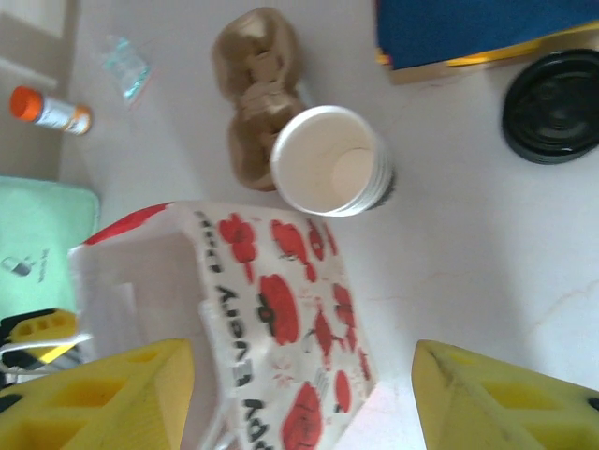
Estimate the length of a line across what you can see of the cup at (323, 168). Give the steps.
Physical size ~ 8.9 cm
Edges: (284, 199), (374, 131)
Apparent size = sqrt((374 - 284)**2 + (199 - 131)**2) = 113 px
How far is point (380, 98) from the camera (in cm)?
43.7
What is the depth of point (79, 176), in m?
0.67
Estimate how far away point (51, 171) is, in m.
0.71
